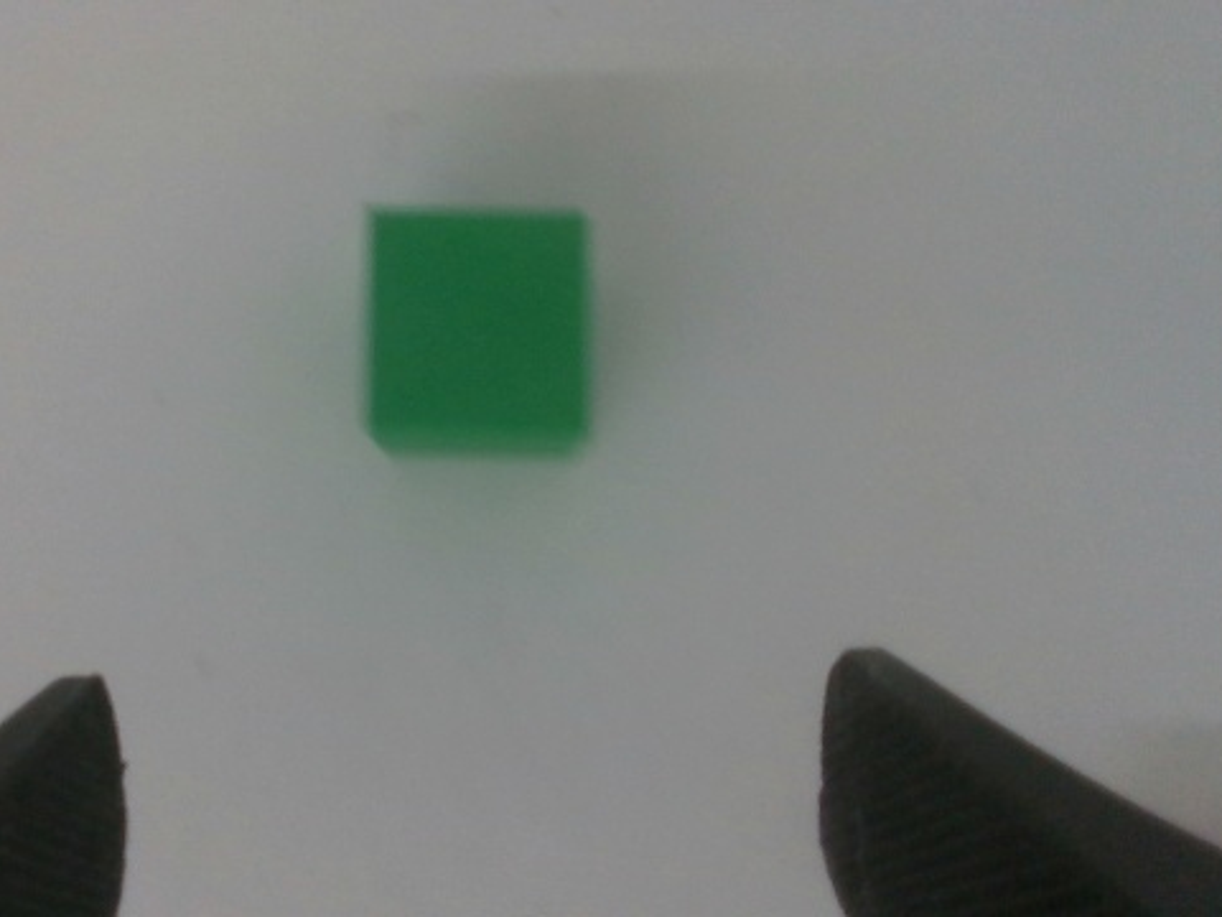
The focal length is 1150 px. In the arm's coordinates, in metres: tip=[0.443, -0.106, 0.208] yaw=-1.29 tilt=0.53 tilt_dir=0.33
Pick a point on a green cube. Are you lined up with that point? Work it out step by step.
Green cube: at (479, 332)
Where the gripper would land: (497, 673)
Offset right in the image ≈ 0.000 m
Offset up in the image ≈ 0.076 m
Image right, in the arm's axes = (cos(yaw), sin(yaw)) = (cos(-1.29), sin(-1.29)) = (0.277, -0.961)
Image up, in the arm's axes = (-sin(yaw), cos(yaw)) = (0.961, 0.277)
Move = offset right × image right + offset up × image up = 0.000 × (0.277, -0.961) + 0.076 × (0.961, 0.277) = (0.073, 0.021) m
Goal = tip + move = (0.443, -0.106) + (0.073, 0.021) = (0.516, -0.085) m
Distance to move = √(0.073² + 0.021²) = 0.076 m
Lined up (within 0.02 m)? 0.076 ≥ 0.02, so no
